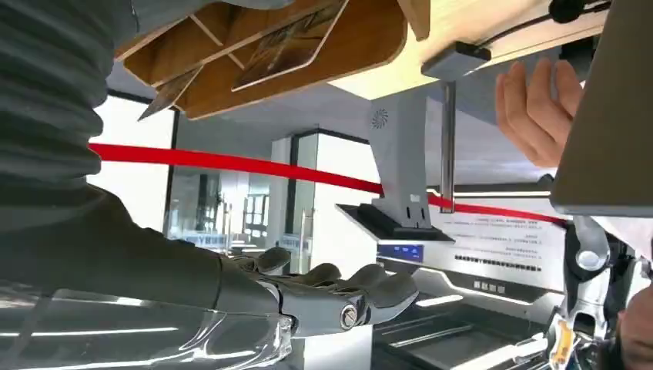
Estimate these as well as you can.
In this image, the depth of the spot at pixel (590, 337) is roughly 145 centimetres.
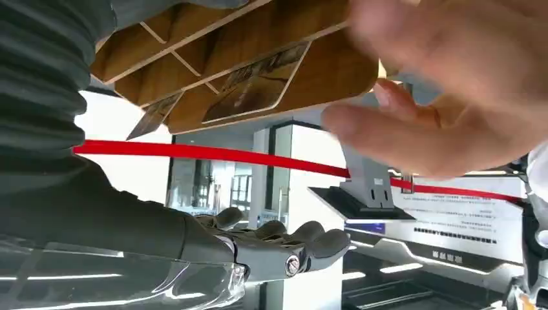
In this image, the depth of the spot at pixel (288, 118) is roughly 372 centimetres.
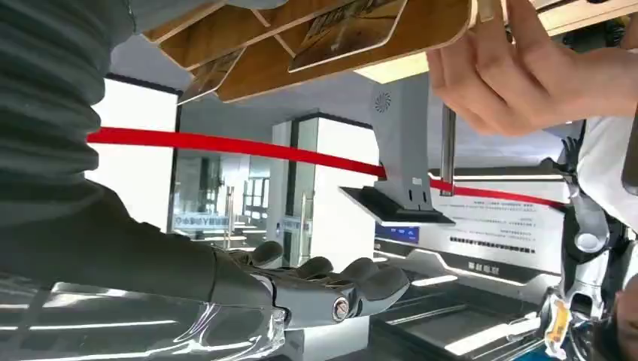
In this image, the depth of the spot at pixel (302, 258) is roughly 387 centimetres.
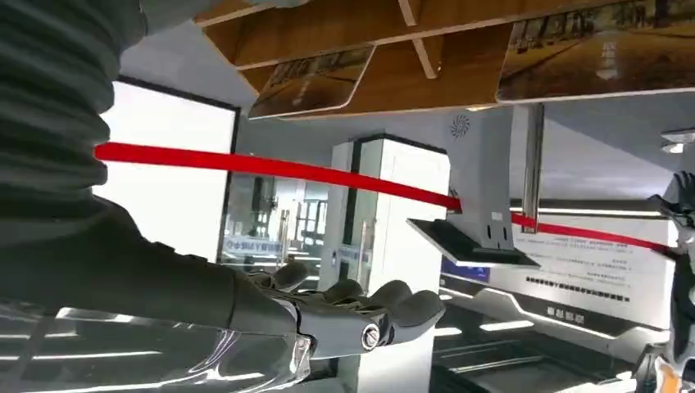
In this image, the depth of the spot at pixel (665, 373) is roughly 155 centimetres.
